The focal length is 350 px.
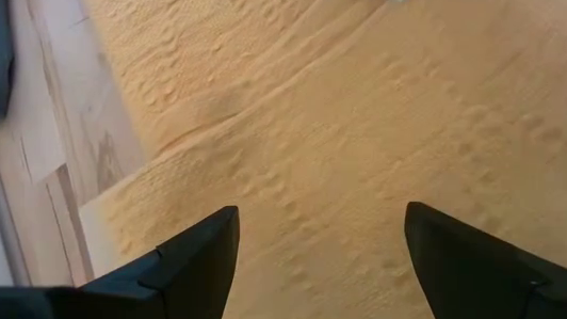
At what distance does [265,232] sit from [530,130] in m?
0.107

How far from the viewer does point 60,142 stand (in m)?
0.219

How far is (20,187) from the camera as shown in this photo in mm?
229

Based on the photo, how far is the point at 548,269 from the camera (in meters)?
0.063

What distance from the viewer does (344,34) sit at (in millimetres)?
148

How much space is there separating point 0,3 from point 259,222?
0.256 metres

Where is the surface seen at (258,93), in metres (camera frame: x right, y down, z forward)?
(-0.012, -0.031, 0.162)

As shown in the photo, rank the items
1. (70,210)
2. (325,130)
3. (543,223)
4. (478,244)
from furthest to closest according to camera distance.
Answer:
1. (70,210)
2. (325,130)
3. (543,223)
4. (478,244)

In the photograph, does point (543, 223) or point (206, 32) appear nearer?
point (543, 223)

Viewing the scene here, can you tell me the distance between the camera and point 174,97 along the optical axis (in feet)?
0.601

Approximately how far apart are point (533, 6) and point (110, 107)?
0.209 metres

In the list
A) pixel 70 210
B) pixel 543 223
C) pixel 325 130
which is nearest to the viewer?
pixel 543 223

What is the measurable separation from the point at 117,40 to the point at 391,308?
20.5 centimetres

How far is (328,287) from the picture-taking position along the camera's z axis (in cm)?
13.7

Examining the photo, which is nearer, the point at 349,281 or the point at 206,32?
the point at 349,281

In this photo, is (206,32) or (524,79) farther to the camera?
(206,32)

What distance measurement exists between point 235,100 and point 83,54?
121 mm

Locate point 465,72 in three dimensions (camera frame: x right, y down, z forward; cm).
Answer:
(6.7, -3.2, 12.6)

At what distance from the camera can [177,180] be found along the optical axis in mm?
175

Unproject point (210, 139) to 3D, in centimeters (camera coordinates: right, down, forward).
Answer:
(-3.6, -1.0, 17.0)

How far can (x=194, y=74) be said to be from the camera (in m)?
0.180

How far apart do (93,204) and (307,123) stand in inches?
5.37

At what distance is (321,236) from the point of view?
0.140 meters
